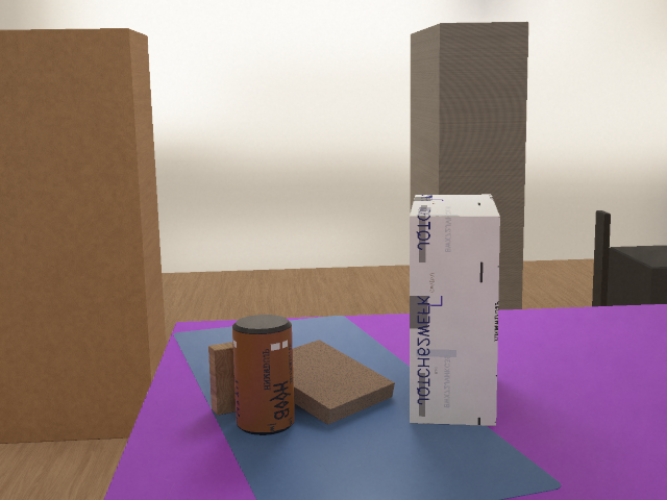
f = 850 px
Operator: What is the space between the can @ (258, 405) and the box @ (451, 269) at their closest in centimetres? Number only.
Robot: 13
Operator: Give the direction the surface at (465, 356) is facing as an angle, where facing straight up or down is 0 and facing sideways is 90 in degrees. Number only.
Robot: 90
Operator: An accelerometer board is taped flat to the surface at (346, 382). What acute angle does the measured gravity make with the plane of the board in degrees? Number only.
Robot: 77
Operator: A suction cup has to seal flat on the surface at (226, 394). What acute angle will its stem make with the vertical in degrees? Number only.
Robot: 90
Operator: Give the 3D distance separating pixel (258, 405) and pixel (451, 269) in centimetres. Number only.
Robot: 26
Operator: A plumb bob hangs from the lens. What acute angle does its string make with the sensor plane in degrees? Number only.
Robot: 11
